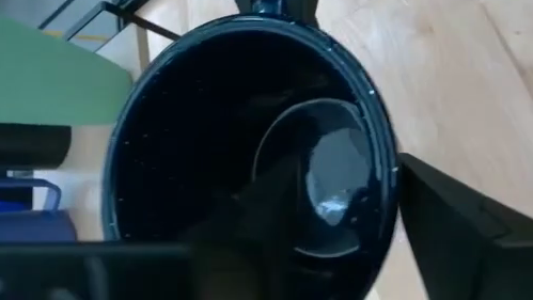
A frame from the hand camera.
Suppose you drive the end effector forward by 12 cm. Would you still come up short of the handle at 53,188?
Answer: yes
If I wanted my jaws lined up with the handle at 53,188, how far would I slide sideways?
Answer: 26.1 cm left
What is the vertical displacement of the handle at 53,188 from the gripper axis in the gripper's own frame?
Answer: 12.5 cm down
